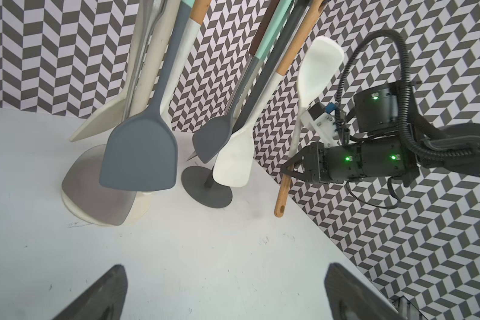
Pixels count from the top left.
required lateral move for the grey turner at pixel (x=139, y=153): left
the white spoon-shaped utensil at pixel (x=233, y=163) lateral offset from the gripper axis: right by 4.0 cm
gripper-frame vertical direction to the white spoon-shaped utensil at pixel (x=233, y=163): down
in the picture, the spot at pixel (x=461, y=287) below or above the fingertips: below
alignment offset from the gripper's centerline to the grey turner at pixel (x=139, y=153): left by 9.7 cm / down by 3.0 cm
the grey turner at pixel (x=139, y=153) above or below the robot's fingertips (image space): above
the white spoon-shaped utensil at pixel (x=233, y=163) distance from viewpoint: 43.7 cm
